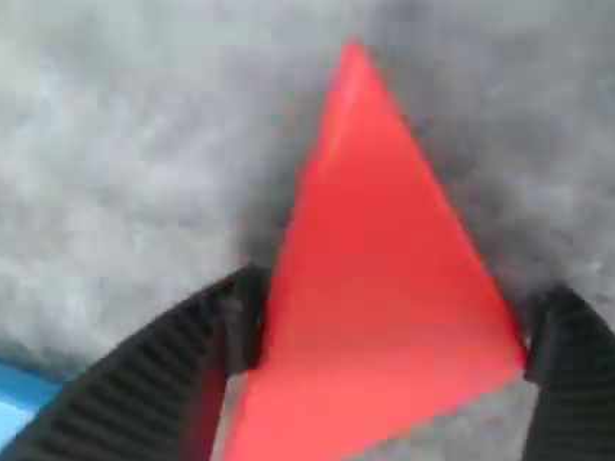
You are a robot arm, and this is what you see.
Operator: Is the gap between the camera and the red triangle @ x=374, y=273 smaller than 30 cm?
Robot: yep
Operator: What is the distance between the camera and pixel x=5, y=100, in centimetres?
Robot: 10.2 cm
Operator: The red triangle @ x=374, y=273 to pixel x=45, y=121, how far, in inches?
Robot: 2.3 in
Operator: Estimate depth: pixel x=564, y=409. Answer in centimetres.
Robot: 9.1 cm
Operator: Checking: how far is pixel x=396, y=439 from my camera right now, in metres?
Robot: 0.138 m
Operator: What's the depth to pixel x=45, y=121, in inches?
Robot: 4.1 in
